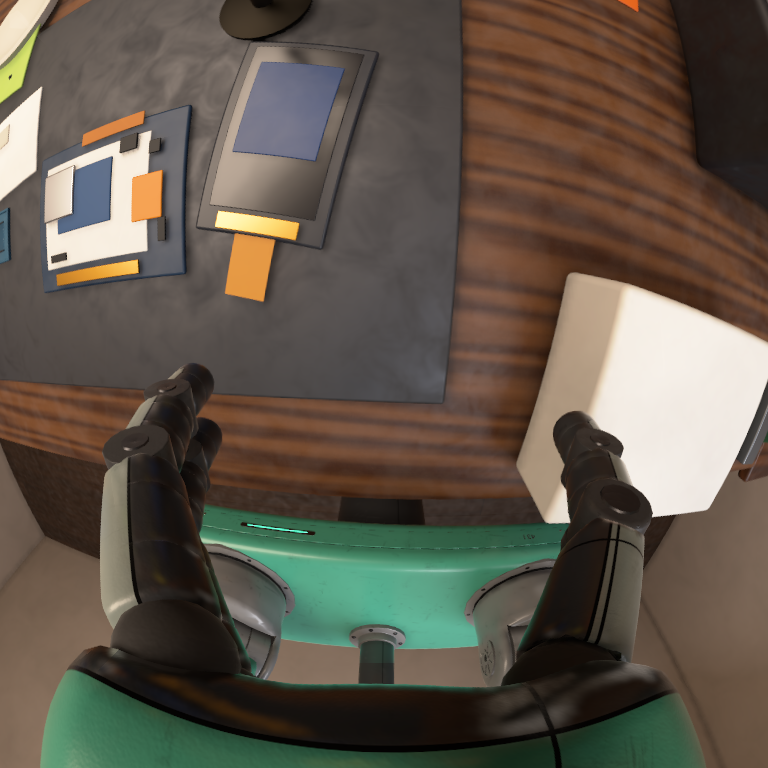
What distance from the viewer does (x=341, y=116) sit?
0.989ft

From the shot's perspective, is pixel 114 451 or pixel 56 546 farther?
pixel 56 546

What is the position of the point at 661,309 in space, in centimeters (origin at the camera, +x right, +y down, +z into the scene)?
(27.0, -7.2, 26.7)

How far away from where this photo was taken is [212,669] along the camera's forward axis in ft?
0.10

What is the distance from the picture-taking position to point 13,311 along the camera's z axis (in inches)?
14.90

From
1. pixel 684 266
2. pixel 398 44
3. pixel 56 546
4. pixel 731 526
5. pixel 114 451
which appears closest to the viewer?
pixel 114 451

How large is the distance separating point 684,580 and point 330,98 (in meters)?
2.54

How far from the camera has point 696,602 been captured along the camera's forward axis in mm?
1163

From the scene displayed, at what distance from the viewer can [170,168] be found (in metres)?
0.32

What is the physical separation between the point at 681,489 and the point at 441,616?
38.8cm

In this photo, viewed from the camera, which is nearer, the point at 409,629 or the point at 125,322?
the point at 125,322

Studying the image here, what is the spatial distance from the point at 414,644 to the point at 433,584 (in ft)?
0.60

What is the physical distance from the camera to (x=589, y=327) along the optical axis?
12.77 inches

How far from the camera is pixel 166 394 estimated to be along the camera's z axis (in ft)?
0.30

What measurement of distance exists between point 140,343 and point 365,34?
48.6cm

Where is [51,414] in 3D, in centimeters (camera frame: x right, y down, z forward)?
(-63.6, 5.8, 46.6)

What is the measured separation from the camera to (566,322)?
374 mm

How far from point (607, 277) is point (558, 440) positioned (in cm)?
37.7

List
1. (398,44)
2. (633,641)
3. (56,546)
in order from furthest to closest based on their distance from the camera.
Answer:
1. (56,546)
2. (398,44)
3. (633,641)

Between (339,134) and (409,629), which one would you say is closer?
(339,134)

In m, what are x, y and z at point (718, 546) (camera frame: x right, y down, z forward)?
(1.770, 0.860, 1.137)

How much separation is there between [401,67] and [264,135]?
0.17 m

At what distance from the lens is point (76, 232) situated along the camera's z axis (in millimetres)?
332
